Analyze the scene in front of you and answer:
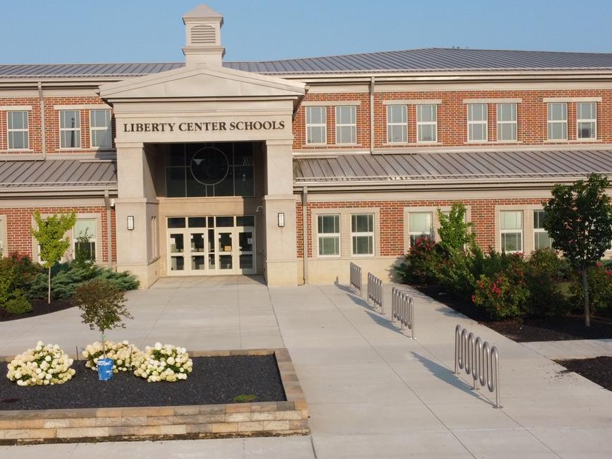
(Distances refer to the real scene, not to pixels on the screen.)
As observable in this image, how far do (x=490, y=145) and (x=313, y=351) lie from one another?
20122 millimetres

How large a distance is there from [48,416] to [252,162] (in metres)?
23.2

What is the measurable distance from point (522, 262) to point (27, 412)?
14.2 m

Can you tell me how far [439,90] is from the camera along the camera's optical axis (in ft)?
109

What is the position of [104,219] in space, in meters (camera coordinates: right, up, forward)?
(-7.23, 0.36, 28.88)

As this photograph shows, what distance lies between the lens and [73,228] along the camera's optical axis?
93.3 ft

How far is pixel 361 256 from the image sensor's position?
29690 mm

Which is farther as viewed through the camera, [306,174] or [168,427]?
[306,174]

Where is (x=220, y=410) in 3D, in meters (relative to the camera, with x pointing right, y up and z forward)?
(-1.06, -2.24, 9.96)

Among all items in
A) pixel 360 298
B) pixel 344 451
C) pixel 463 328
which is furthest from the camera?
pixel 360 298

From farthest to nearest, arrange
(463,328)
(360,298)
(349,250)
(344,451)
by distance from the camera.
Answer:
(349,250)
(360,298)
(463,328)
(344,451)

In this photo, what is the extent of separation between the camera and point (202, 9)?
30.9 metres

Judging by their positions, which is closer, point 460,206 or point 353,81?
point 460,206

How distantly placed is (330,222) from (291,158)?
9.42 ft

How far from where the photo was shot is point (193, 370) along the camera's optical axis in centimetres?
1298

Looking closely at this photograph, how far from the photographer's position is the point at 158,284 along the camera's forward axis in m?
29.0

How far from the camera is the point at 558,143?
33614 millimetres

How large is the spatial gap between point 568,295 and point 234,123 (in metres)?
13.0

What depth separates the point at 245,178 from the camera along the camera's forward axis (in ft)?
107

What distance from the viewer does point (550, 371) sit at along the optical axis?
13.7m

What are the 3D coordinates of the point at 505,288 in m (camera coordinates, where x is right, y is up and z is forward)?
(4.63, -1.38, 18.95)

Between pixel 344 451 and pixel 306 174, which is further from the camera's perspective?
pixel 306 174

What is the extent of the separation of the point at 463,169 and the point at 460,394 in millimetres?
19490
